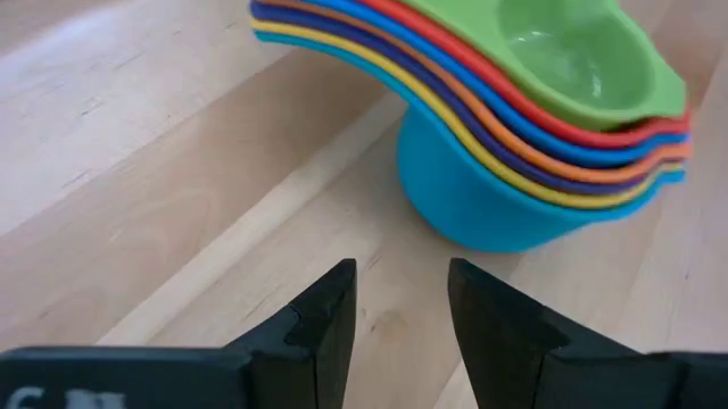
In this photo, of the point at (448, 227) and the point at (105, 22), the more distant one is the point at (105, 22).
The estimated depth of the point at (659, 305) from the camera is 160 millimeters.
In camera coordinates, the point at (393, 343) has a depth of 129 millimeters.
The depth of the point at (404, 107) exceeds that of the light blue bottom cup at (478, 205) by 62 millimeters.
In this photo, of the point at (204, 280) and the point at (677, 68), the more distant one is the point at (677, 68).
